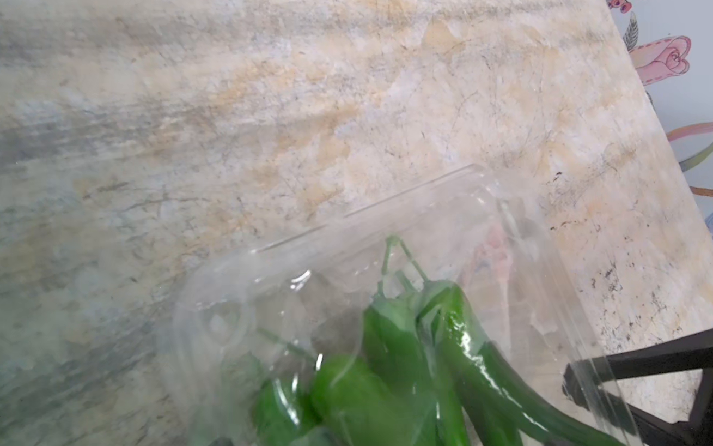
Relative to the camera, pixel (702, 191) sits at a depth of 430mm.
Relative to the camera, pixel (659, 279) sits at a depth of 299mm.
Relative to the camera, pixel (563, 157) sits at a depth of 281mm.
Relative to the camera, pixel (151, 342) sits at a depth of 133mm.
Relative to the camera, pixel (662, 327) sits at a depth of 281mm.
